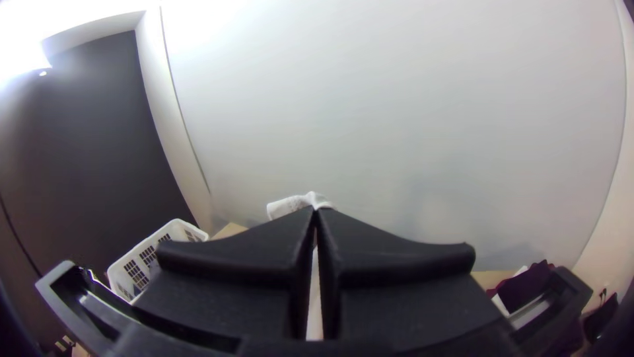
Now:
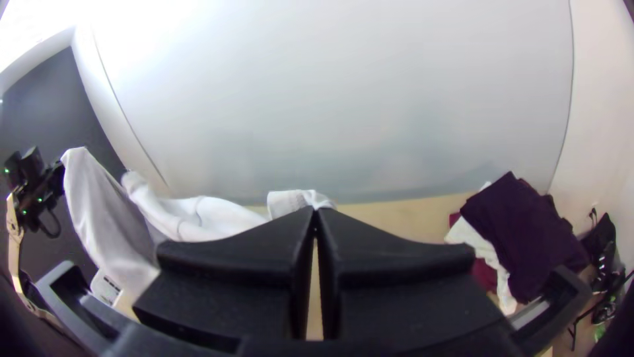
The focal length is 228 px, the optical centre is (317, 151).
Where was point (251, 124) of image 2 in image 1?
[323, 170]
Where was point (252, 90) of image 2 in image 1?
[333, 139]
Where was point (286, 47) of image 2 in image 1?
[378, 108]
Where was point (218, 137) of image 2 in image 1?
[283, 171]
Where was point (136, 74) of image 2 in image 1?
[205, 84]
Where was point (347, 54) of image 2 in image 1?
[435, 129]
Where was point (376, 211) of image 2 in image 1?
hidden
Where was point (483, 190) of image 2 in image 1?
[520, 274]
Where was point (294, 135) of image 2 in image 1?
[364, 190]
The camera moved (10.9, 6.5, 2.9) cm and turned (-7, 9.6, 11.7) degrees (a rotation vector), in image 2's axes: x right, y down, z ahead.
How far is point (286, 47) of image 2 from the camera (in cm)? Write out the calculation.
In image 1: (378, 108)
Lens distortion: too large to triangulate
Estimated depth ~ 52.9 cm
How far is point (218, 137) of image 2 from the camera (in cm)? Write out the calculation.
In image 1: (283, 171)
Lens distortion: too large to triangulate
Estimated depth ~ 77.2 cm
